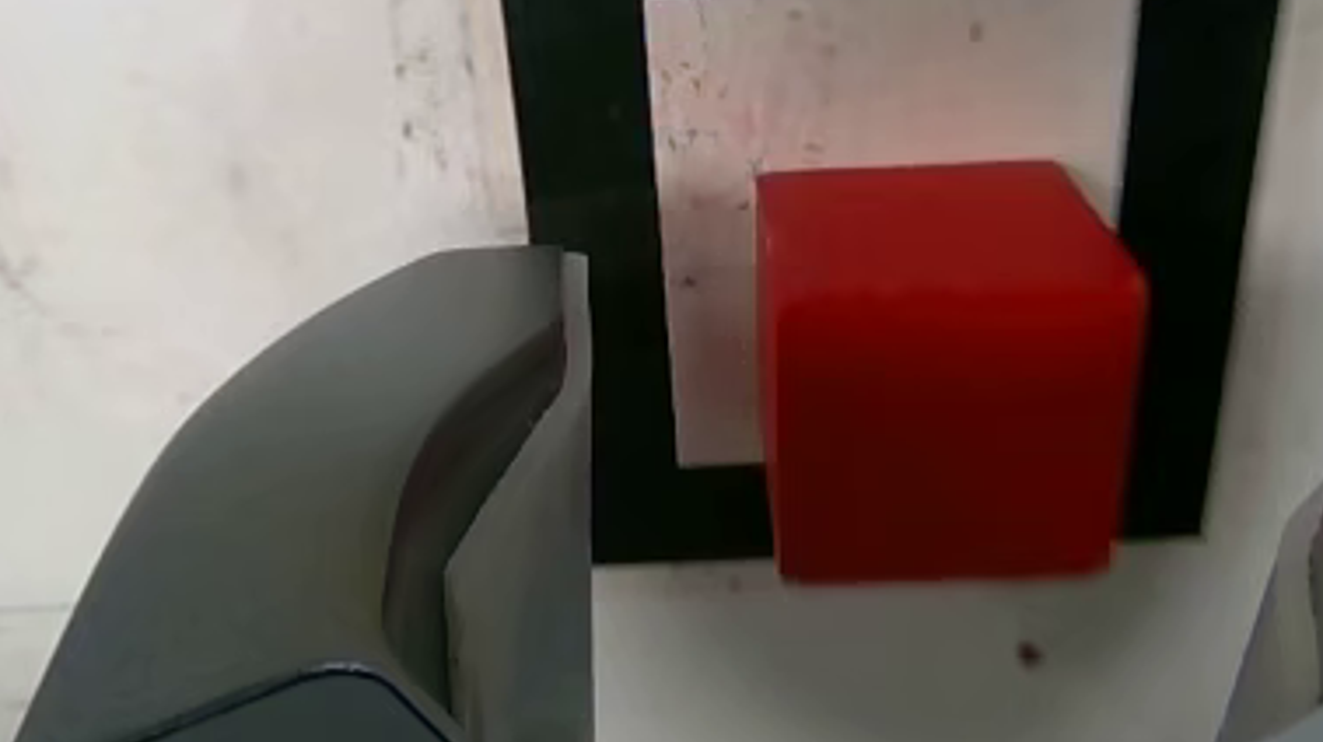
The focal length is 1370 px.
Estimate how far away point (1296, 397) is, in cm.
19.8
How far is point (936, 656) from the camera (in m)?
0.227
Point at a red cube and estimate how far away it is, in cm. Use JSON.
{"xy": [950, 309], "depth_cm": 15.0}
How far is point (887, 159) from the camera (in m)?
0.185
